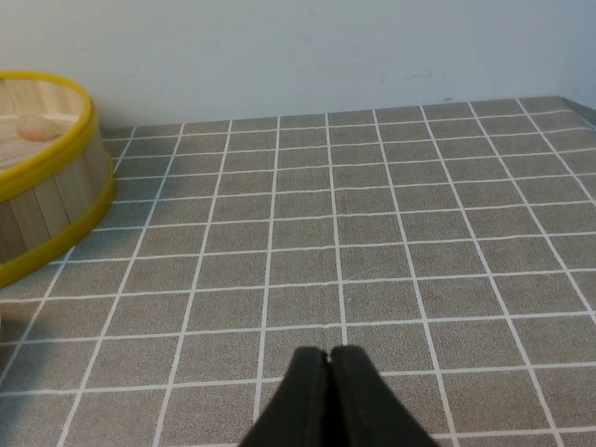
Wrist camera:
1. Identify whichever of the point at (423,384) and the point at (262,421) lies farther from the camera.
the point at (423,384)
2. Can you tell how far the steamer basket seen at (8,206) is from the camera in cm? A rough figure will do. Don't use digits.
thirty-nine centimetres
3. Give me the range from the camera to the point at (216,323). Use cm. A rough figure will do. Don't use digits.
thirty-six centimetres
